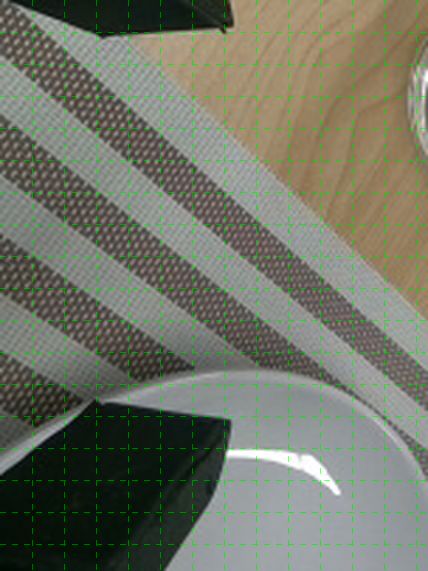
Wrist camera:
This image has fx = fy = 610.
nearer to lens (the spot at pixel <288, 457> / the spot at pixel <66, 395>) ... The spot at pixel <66, 395>.
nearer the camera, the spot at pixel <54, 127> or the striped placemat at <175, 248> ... The spot at pixel <54, 127>.
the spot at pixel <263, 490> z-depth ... 8 in.
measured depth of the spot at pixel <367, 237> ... 8 in.
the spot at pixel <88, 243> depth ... 6 in.
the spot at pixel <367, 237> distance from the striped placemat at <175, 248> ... 3 in.
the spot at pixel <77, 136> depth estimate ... 6 in.
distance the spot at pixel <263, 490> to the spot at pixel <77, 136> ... 5 in.
